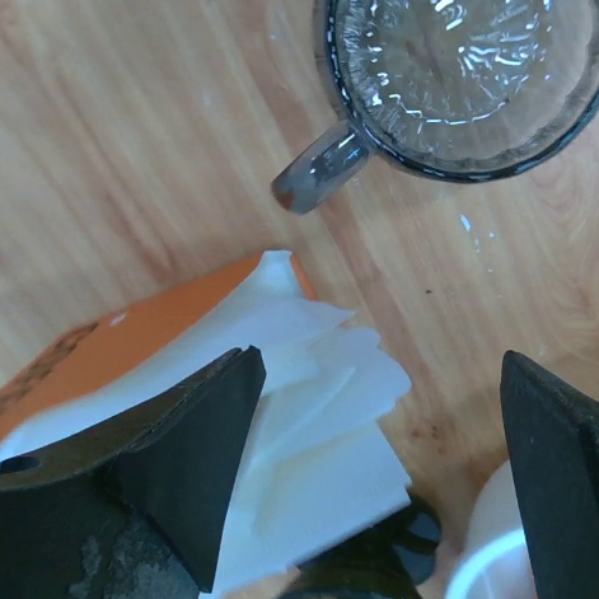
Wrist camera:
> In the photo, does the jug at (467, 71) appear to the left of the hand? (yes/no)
no
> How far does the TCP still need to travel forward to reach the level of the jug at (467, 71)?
13.8 cm
